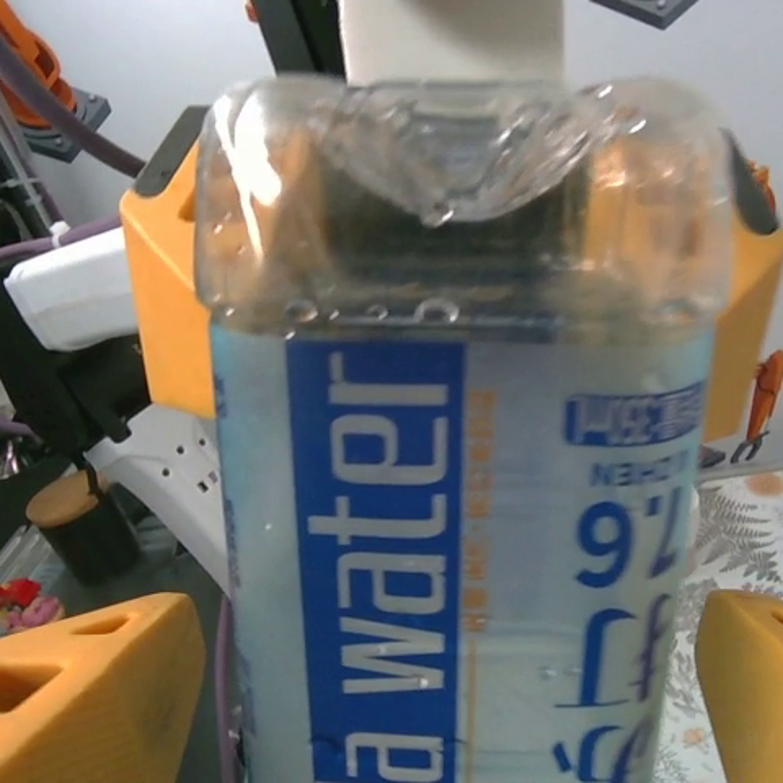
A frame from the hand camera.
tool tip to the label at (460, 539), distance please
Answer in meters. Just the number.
0.036
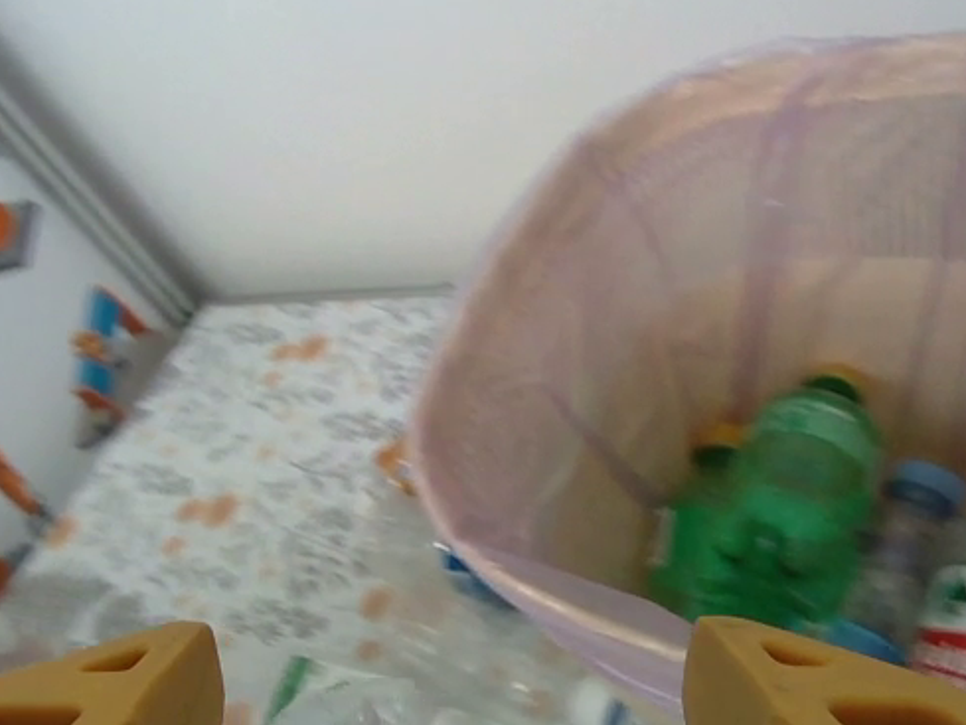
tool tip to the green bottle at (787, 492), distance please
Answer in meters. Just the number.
0.276
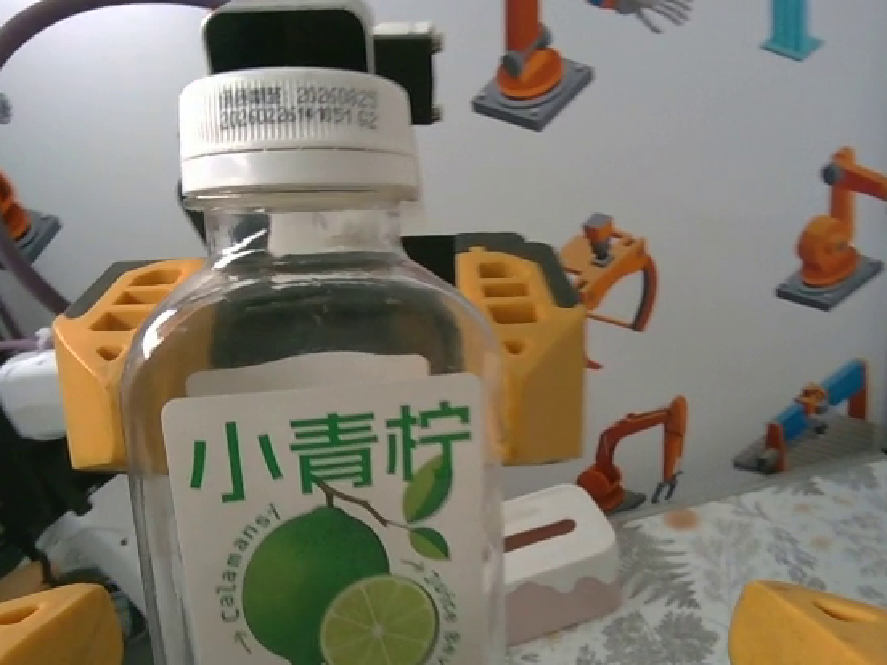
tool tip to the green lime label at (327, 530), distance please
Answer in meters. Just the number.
0.021
